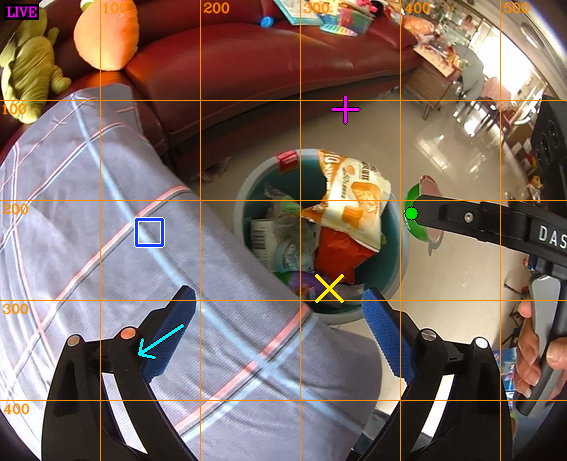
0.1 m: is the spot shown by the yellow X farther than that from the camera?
yes
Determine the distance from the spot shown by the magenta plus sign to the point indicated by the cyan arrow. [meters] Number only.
1.331
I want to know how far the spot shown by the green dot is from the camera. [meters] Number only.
0.120
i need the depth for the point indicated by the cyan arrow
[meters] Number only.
0.056
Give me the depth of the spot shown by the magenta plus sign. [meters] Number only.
1.073
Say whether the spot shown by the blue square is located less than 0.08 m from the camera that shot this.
no
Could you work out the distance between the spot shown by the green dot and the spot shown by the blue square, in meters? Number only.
0.193
